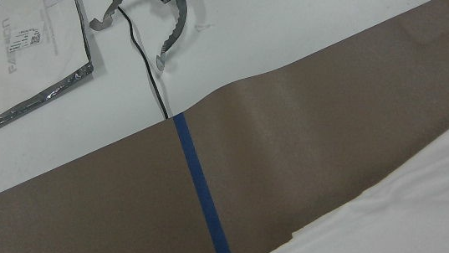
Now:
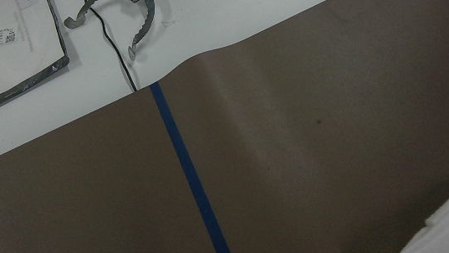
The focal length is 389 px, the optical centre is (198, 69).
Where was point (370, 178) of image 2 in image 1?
out of view
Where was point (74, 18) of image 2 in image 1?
[100, 19]
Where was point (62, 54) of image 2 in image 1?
[86, 61]
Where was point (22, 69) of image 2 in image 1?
[45, 75]
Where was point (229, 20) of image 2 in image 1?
[272, 26]
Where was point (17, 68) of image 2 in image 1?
[41, 73]
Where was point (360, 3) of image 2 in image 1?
[444, 22]
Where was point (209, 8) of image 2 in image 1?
[249, 10]
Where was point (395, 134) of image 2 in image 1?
out of view
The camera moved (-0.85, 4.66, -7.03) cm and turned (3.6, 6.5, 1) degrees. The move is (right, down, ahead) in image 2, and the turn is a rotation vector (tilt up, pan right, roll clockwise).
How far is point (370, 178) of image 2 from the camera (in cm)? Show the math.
Same point in image 1: out of view, so can't triangulate
Depth: about 30.4 cm
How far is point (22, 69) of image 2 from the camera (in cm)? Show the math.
Same point in image 1: (45, 75)
Lens distortion: small
Without the rotation = (45, 75) rotated by (-3.6, -6.5, -1) degrees = (-9, 104)
Disparity in y = 104 - 69 = 35 px
Pixels from centre = 104 - 69 = 35 px
Depth = (focal length * move down - pixels from centre * move ahead) / disparity = (389 * 4.66 - 35 * (-7.03)) / 35 = (1812.74 - (-246.05)) / 35 = 2058.79 / 35 = 58.8 cm
